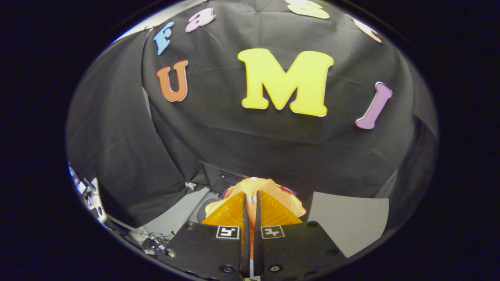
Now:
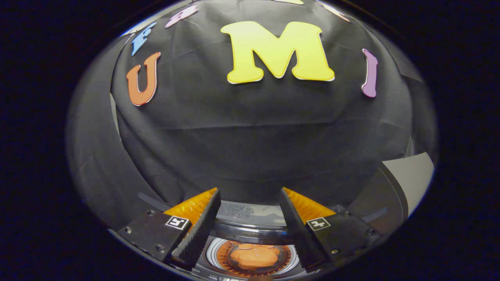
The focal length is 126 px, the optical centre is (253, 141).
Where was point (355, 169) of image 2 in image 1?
[333, 180]
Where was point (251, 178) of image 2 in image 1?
[252, 167]
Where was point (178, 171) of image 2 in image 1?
[198, 153]
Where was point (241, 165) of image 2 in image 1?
[246, 157]
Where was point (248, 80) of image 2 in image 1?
[256, 107]
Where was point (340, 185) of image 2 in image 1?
[319, 189]
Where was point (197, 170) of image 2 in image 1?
[213, 154]
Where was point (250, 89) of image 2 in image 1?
[257, 112]
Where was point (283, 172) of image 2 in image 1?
[274, 168]
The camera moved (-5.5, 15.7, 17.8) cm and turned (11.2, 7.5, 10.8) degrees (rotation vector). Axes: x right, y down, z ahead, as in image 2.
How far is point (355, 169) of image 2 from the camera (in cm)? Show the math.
Match in image 1: (333, 180)
Lens distortion: too large to triangulate
Estimated depth ≈ 49.3 cm
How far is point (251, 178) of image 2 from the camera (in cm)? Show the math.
Match in image 1: (252, 167)
Lens distortion: too large to triangulate
Estimated depth ≈ 59.7 cm
